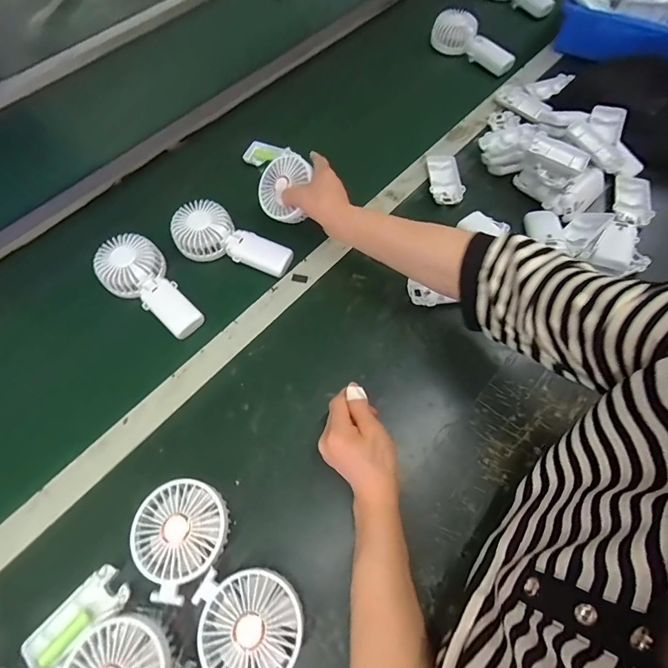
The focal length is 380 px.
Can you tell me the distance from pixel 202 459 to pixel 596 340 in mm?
395

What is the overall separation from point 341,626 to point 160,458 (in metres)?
0.253

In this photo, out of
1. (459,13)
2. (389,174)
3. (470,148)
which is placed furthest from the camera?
(389,174)

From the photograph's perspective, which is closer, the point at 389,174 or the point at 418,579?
the point at 418,579

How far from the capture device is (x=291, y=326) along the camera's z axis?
498 mm

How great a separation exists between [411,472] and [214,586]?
21.9 cm

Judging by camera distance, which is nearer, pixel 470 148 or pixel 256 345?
pixel 256 345

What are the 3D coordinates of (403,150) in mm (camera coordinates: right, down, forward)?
(201, -531, 1111)

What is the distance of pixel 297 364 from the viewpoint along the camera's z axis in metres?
0.481

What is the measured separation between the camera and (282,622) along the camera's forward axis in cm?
32.9

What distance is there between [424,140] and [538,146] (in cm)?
58.8

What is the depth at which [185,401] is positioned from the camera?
0.464m

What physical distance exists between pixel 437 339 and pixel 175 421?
13.09 inches

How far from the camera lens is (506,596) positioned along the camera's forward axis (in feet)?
0.860

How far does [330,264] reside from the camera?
0.537 metres

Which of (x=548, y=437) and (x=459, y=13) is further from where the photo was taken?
(x=459, y=13)

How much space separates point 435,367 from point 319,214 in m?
0.240

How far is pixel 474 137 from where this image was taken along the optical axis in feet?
2.115

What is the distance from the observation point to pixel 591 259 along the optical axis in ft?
1.667

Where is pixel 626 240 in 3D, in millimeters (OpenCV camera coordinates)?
(402, -129, 530)

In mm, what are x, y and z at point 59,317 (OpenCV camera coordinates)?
(-459, -28, 643)

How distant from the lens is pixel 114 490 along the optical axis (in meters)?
0.422

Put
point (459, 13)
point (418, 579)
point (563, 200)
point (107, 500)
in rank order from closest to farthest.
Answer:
point (418, 579), point (107, 500), point (563, 200), point (459, 13)
